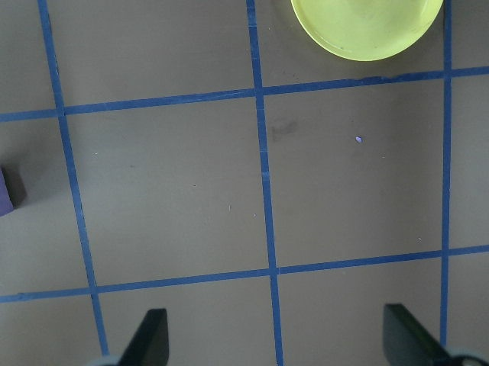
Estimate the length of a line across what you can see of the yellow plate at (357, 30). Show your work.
True size ≈ 14.0 cm
Opposite edges: (306, 30), (425, 30)
Size in the image = 425 - 306 = 119 px
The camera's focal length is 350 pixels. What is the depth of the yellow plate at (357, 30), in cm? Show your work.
Distance = focal length * true size / size in the image = 350 * 14.0 / 119 = 41.2 cm
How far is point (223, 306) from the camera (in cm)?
48.9
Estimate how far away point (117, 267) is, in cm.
47.2
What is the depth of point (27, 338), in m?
0.488
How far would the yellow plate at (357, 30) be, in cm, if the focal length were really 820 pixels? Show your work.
Distance = focal length * true size / size in the image = 820 * 14.0 / 119 = 96.5 cm
